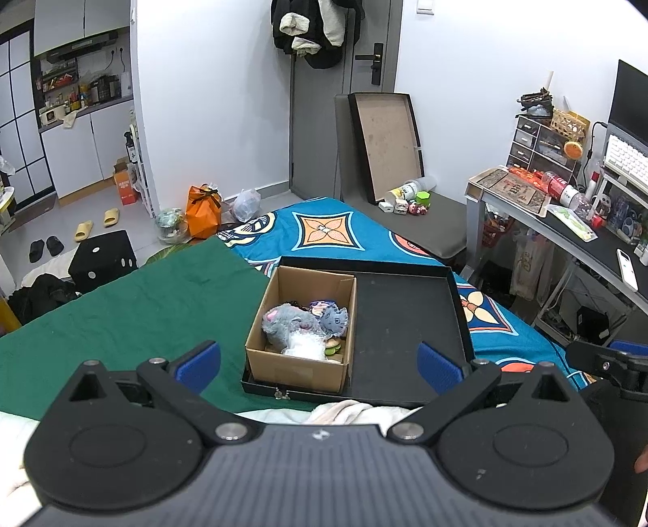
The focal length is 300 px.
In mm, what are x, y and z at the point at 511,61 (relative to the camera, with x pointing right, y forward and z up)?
(628, 651, 687)

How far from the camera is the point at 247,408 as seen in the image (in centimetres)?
42.7

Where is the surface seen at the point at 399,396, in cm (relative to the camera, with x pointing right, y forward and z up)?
(13.1, 45.2, -20.4)

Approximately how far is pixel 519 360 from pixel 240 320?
57.3 cm

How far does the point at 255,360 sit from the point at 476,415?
0.39 m

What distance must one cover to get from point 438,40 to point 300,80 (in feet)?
2.98

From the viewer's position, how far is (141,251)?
1.42 m

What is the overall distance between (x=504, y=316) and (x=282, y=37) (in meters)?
1.47

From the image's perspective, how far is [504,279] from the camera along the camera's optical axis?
0.95m

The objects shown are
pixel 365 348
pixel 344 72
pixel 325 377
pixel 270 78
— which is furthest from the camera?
pixel 270 78

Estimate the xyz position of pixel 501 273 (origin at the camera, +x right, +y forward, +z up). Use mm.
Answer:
(679, 977, -6)

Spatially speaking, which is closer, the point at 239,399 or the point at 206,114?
the point at 239,399

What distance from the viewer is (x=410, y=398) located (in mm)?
449

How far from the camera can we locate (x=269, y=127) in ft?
5.38

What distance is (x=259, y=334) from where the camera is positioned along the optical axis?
46.2 centimetres

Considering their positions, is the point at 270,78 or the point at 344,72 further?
the point at 270,78

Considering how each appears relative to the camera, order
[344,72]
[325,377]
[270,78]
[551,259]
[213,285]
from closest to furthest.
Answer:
[325,377], [213,285], [551,259], [344,72], [270,78]

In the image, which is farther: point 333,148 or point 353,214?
point 333,148

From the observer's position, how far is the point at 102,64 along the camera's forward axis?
1.69 m

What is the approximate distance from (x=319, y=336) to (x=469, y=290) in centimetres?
40.1

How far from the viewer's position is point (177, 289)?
0.63 metres

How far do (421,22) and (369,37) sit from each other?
0.936 ft

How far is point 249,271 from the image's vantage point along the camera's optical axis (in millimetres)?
685
